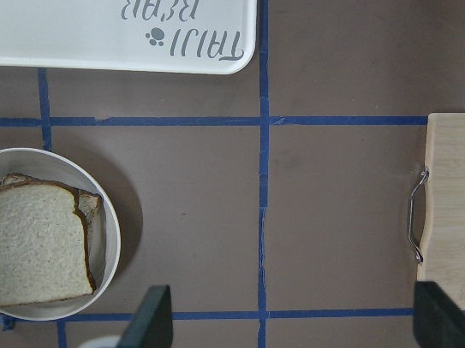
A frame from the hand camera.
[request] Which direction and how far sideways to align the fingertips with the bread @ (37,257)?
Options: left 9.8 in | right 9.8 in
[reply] left 9.8 in
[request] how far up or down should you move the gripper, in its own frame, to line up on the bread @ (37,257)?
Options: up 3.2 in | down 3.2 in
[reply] down 3.2 in
